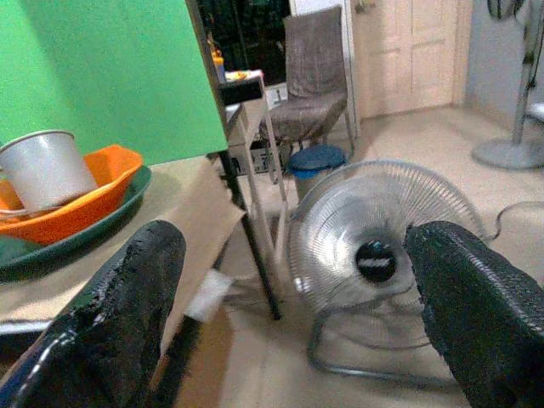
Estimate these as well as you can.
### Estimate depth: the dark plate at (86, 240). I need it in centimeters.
32.8 cm

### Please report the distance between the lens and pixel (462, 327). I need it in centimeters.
7.4 cm

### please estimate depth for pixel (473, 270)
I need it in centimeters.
7.1 cm

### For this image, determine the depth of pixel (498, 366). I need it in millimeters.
64 mm

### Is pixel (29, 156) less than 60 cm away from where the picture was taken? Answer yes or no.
yes

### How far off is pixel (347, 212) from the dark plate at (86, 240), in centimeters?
59.9 cm

